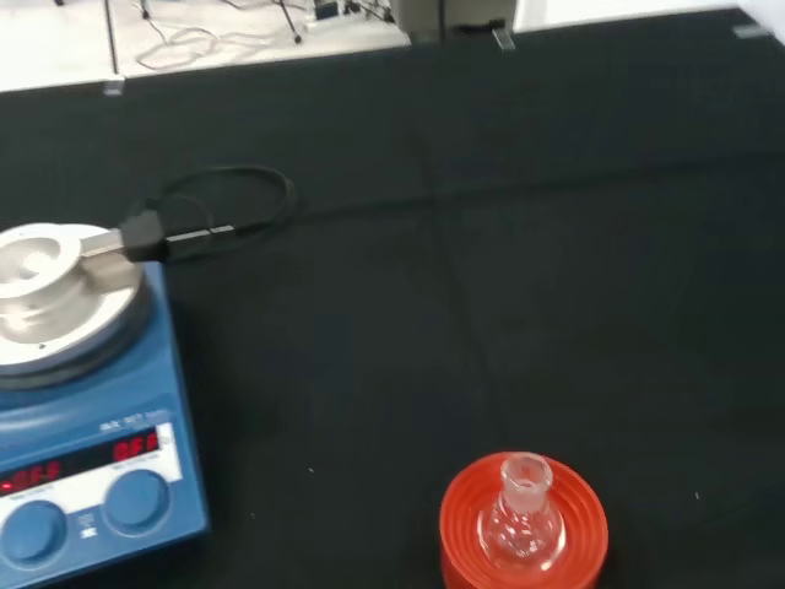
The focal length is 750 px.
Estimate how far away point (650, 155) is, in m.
0.777
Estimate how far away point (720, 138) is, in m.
0.793
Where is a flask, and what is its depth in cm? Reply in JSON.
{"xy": [524, 522], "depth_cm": 41.7}
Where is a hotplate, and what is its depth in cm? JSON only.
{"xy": [80, 443], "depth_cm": 48.9}
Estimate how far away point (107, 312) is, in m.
0.523
